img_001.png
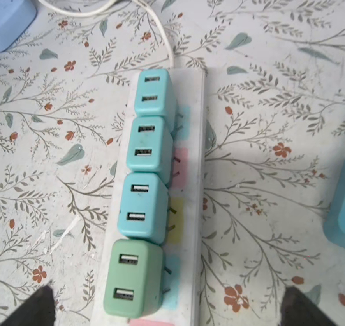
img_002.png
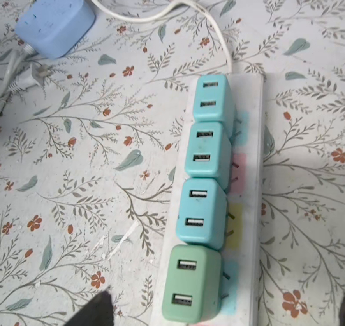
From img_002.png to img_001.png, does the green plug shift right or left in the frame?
left
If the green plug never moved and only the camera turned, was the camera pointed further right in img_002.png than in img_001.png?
no
